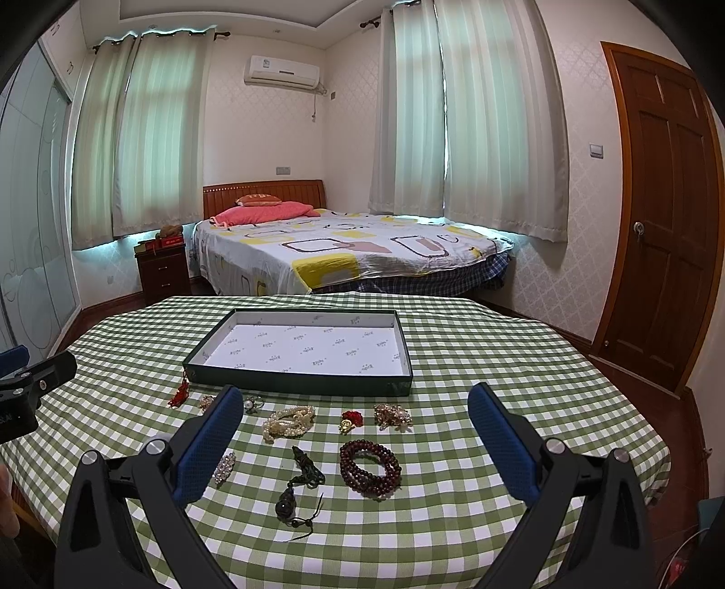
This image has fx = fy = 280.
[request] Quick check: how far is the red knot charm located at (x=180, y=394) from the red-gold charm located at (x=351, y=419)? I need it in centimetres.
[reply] 23.9 cm
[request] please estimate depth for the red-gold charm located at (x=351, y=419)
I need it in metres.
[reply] 0.309 m
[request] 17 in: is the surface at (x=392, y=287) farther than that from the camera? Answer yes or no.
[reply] Yes
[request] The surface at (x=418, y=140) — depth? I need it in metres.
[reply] 1.768 m
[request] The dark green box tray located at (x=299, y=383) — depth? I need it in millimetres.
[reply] 347 mm
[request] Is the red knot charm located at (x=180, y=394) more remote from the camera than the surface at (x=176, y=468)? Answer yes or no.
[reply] Yes
